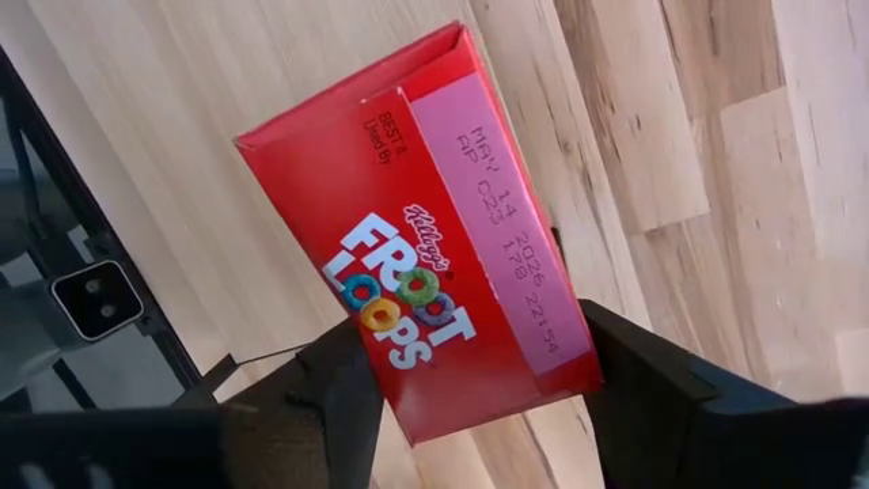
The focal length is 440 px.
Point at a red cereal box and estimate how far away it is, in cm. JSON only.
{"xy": [387, 167], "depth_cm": 7.2}
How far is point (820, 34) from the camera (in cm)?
19.8
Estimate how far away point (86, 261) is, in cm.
28.7
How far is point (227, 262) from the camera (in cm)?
24.5
